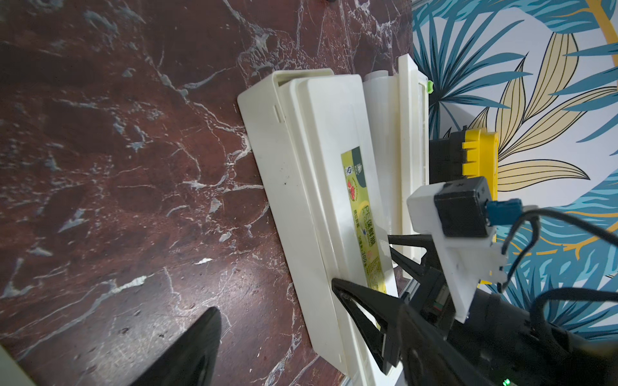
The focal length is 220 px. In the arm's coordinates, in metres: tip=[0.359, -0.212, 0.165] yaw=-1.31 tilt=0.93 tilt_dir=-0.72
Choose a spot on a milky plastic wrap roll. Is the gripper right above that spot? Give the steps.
Milky plastic wrap roll: at (380, 117)
Where the gripper would land: (186, 253)
Offset right in the image ~ 0.275 m
Offset up in the image ~ 0.163 m
Image right, in the arm's axes = (cos(yaw), sin(yaw)) = (cos(-1.31), sin(-1.31)) = (0.258, -0.966)
Image up, in the arm's axes = (-sin(yaw), cos(yaw)) = (0.966, 0.258)
Move = offset right * image right + offset up * image up = 0.275 * (0.258, -0.966) + 0.163 * (0.966, 0.258) = (0.228, -0.224) m
Goal = tip + move = (0.359, -0.212) + (0.228, -0.224) = (0.587, -0.436) m
Distance to move = sqrt(0.228**2 + (-0.224)**2) = 0.320 m
Lined up (within 0.02 m)? 0.320 >= 0.02, so no
